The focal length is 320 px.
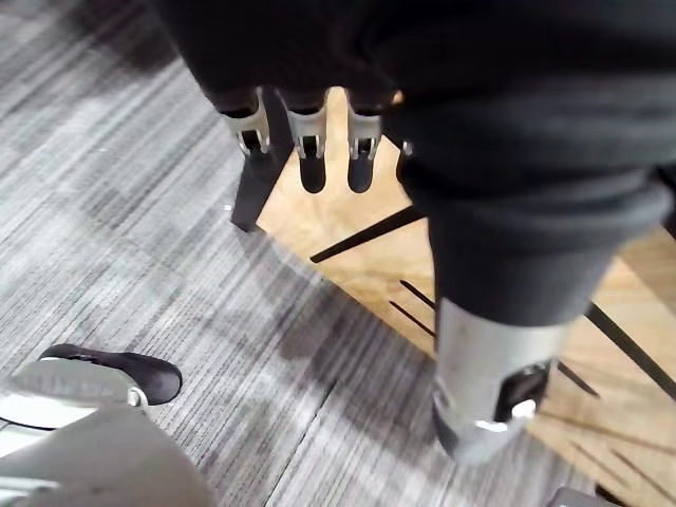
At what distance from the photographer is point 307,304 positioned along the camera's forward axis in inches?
25.50

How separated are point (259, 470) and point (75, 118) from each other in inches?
27.65

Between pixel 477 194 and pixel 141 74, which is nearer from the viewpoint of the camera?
pixel 477 194

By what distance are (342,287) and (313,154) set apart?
522mm

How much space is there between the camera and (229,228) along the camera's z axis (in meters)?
0.624

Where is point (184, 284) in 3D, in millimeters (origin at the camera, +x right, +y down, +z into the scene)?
(-294, 39, 578)

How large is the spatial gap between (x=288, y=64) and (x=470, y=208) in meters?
0.051

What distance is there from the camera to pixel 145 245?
56.4cm

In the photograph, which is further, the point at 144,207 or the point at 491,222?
the point at 144,207

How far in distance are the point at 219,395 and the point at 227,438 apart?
7.5cm

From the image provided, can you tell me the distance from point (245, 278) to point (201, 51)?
0.571 m

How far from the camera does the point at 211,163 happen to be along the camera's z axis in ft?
2.084

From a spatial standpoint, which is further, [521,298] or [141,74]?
[141,74]

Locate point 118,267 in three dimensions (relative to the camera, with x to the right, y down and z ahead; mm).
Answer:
(-388, 8, 545)

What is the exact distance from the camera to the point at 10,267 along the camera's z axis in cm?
49.3

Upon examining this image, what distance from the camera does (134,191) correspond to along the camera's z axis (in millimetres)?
576

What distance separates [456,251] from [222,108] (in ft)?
0.317

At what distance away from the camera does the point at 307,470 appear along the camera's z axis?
1.969ft

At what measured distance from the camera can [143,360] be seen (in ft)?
1.655

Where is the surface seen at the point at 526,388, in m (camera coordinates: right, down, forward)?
(0.050, 0.035, 0.090)

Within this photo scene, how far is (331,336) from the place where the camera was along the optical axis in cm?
65.7
